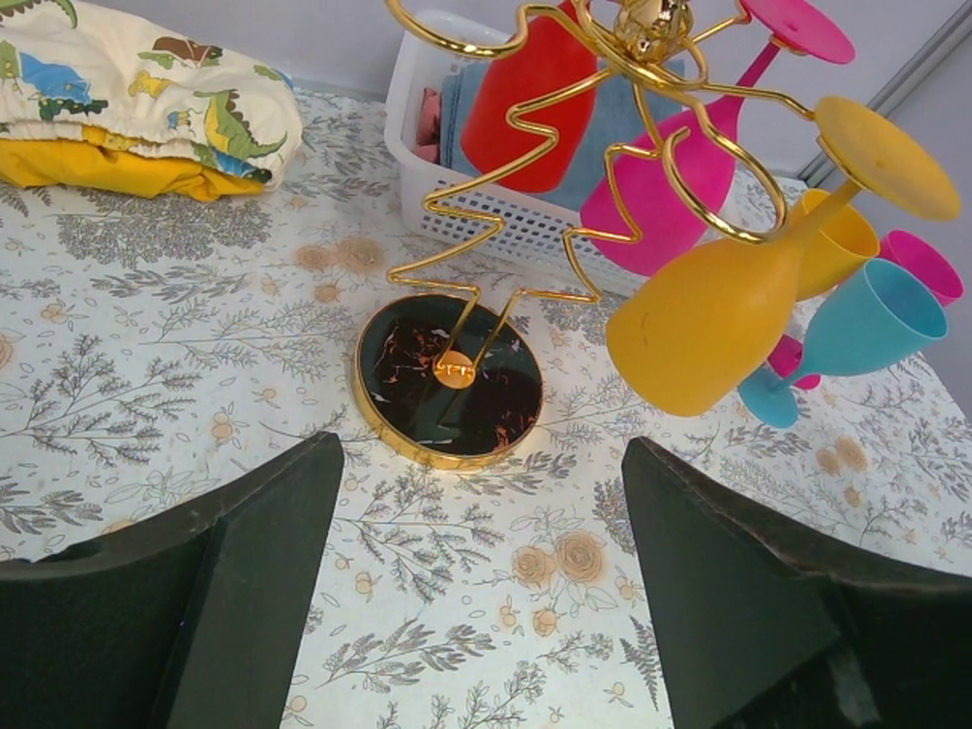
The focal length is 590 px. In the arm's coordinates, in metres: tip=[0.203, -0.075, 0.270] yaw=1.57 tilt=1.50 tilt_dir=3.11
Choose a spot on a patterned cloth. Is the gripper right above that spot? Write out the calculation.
Patterned cloth: pixel (176, 333)
Where the gripper would land: (335, 645)
Offset right in the image ≈ -0.142 m
Offset up in the image ≈ 0.199 m
Image right, in the arm's axes = (cos(yaw), sin(yaw)) = (cos(1.57), sin(1.57)) = (0.001, 1.000)
Image up, in the arm's axes = (-sin(yaw), cos(yaw)) = (-1.000, 0.001)
Move = offset right × image right + offset up × image up = -0.142 × (0.001, 1.000) + 0.199 × (-1.000, 0.001) = (-0.199, -0.142) m
Target = tip + move = (0.203, -0.075) + (-0.199, -0.142) = (0.004, -0.217) m
Length of the move = √((-0.199)² + (-0.142)²) = 0.244 m
Lined up (within 0.02 m)? 0.244 ≥ 0.02, so no
